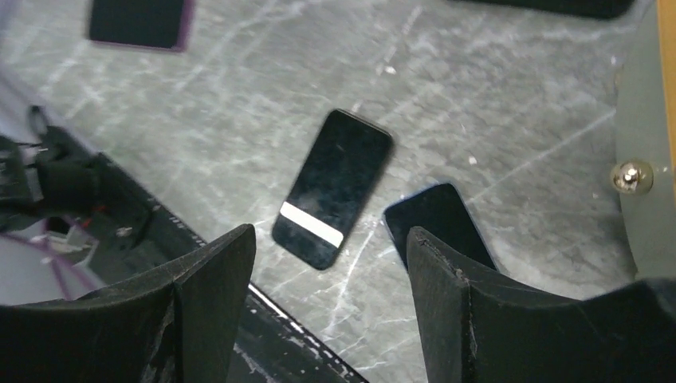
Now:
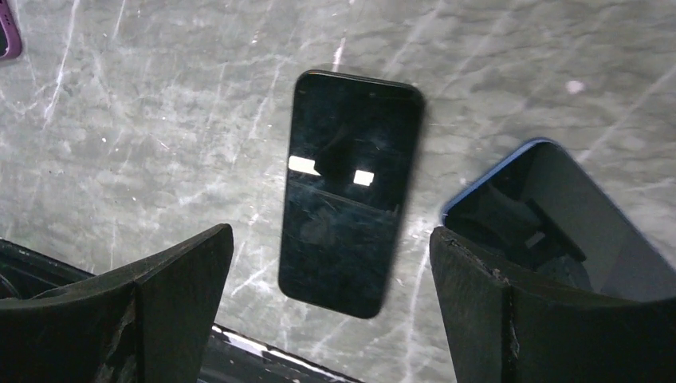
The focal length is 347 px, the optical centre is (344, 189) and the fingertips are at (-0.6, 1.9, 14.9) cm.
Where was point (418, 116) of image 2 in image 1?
[388, 150]
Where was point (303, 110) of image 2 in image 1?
[326, 128]
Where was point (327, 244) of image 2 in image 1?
[311, 210]
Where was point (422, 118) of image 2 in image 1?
[389, 152]
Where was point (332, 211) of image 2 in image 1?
[322, 190]
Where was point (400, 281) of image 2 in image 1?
[347, 251]
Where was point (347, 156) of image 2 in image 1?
[341, 161]
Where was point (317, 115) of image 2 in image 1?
[333, 133]
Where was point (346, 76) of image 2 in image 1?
[356, 118]
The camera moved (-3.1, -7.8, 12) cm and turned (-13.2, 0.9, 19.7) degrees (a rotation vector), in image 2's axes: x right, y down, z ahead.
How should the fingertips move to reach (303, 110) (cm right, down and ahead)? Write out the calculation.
Same point in image 1: (326, 128)
Lens distortion: small
Corrected for the turn = (326, 128) rotated by (13.2, -0.9, -19.7) degrees = (284, 54)
Disparity in y = 54 - 110 = -56 px
Pixels from centre = 54 - 189 = -135 px
Depth = (focal length × move down - pixels from centre × move ahead) / disparity = (347 × (-7.8) - (-135) × 12) / (-56) = (-2706.6 - (-1620)) / (-56) = -1086.6 / (-56) = 19.4 cm
Right of the camera = (x - centre x) × depth / focal length = (303 - 344) × 19.4 / 347 = -2.3 cm
Down from the camera = (y - centre y) × depth / focal length = (110 - 189) × 19.4 / 347 = -4.4 cm
Offset = (right, down, depth) - fingertips = (-2.3, -4.4, 19.4) - (-0.6, 1.9, 14.9) = (-1.7, -6.3, 4.5) cm
Between the fingers? no
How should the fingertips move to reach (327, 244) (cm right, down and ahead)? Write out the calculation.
Same point in image 1: (311, 210)
Lens distortion: small
Corrected for the turn = (311, 210) rotated by (13.2, -0.9, -19.7) degrees = (301, 142)
Disparity in y = 142 - 244 = -102 px
Pixels from centre = 142 - 189 = -47 px
Depth = (focal length × move down - pixels from centre × move ahead) / disparity = (347 × (-7.8) - (-47) × 12) / (-102) = (-2706.6 - (-564)) / (-102) = -2142.6 / (-102) = 21.0 cm
Right of the camera = (x - centre x) × depth / focal length = (327 - 344) × 21.0 / 347 = -1.0 cm
Down from the camera = (y - centre y) × depth / focal length = (244 - 189) × 21.0 / 347 = 3.3 cm
Offset = (right, down, depth) - fingertips = (-1.0, 3.3, 21.0) - (-0.6, 1.9, 14.9) = (-0.4, 1.4, 6.1) cm
Between the fingers? no
